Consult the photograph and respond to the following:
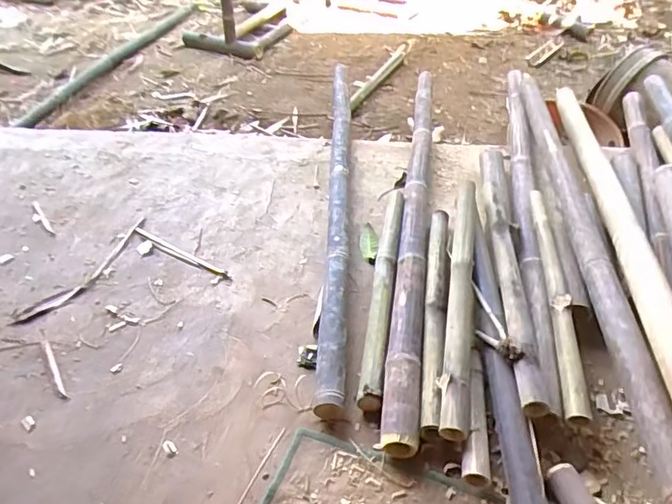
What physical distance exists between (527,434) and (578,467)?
0.391 ft

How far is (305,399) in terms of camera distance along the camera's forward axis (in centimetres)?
101.8

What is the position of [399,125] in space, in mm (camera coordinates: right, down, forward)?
(267, -536, 2231)

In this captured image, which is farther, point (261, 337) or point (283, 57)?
point (283, 57)

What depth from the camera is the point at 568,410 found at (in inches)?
36.06

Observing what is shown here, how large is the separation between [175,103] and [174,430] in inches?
68.15

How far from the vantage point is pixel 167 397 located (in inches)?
41.53

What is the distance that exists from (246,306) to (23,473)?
1.710 feet

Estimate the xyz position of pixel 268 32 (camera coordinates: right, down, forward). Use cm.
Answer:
(-35.4, -114.5, 275.0)

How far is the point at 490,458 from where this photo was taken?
920mm

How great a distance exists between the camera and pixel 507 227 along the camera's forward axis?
123.4cm

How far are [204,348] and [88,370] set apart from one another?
240mm

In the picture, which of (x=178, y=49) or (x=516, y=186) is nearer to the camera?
(x=516, y=186)

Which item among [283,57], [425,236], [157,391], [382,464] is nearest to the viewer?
[382,464]

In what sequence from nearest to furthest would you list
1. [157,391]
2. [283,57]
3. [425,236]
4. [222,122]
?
1. [157,391]
2. [425,236]
3. [222,122]
4. [283,57]

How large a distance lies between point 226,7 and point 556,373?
2293mm

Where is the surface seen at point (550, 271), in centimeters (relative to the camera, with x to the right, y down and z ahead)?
(46.6, 4.2, 114.6)

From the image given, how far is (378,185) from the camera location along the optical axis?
1.583 meters

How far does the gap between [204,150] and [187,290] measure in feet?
1.992

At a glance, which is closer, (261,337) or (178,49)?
(261,337)

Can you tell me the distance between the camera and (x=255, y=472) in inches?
36.52

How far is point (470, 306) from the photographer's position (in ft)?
3.532

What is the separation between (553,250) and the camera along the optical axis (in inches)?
46.71
